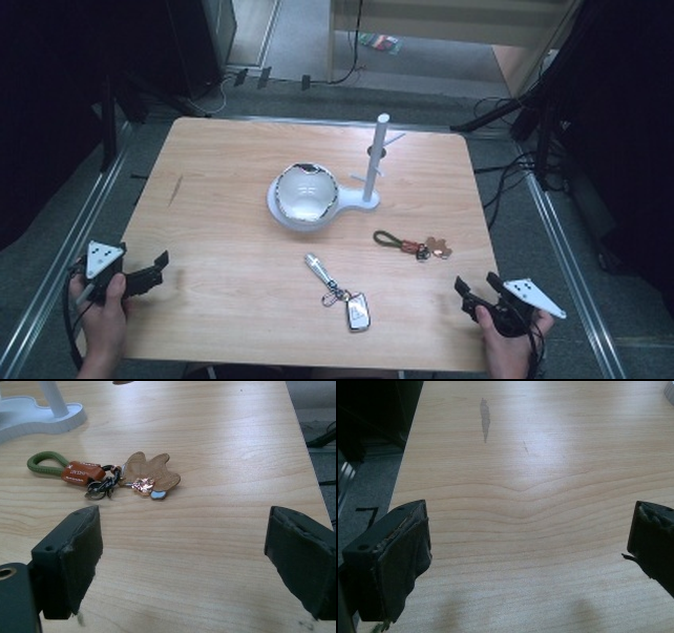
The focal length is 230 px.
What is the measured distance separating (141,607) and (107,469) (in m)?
0.122

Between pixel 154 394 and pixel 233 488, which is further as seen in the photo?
pixel 154 394

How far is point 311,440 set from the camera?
1262 millimetres

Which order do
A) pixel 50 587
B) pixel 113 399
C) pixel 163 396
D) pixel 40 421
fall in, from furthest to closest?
pixel 113 399, pixel 163 396, pixel 40 421, pixel 50 587

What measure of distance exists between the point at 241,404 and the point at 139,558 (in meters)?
0.222

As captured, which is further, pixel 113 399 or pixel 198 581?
pixel 113 399

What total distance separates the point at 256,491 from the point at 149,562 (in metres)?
0.092

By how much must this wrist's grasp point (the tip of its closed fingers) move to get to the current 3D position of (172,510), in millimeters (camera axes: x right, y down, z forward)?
(-4, -4, 54)

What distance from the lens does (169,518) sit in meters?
0.161

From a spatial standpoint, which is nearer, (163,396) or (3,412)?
(163,396)

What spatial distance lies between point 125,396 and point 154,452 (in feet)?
0.568

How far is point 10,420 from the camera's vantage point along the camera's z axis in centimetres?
31.4

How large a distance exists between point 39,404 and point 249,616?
0.436 meters

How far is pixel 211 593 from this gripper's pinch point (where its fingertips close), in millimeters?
43

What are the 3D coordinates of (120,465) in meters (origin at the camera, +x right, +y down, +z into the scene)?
(-0.044, -0.039, 0.216)

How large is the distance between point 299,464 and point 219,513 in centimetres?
8.1

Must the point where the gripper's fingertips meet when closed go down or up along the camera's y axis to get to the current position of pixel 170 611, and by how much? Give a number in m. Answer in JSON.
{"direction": "down", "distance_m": 0.047}

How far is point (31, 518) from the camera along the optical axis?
18.4 cm

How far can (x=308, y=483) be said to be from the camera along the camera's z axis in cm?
16.5

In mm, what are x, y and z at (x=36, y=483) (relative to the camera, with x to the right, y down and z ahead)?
(-127, -23, 218)

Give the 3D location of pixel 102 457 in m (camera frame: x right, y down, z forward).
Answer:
(-0.067, -0.051, 0.232)

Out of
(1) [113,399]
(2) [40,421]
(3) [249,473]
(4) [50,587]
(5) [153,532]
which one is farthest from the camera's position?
(1) [113,399]

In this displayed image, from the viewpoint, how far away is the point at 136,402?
12.57 inches

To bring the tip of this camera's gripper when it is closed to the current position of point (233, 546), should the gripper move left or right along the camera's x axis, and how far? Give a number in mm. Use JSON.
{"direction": "right", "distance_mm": 32}

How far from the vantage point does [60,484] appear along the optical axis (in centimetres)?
21.0

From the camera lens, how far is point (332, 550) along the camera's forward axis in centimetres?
6.3

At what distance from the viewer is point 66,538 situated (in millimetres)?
71
